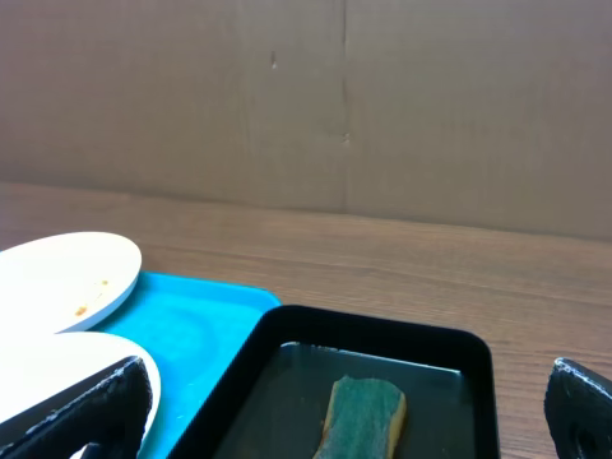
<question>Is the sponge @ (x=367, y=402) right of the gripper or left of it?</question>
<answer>right</answer>
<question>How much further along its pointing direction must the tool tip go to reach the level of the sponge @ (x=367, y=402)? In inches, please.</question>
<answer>roughly 5.5 in</answer>
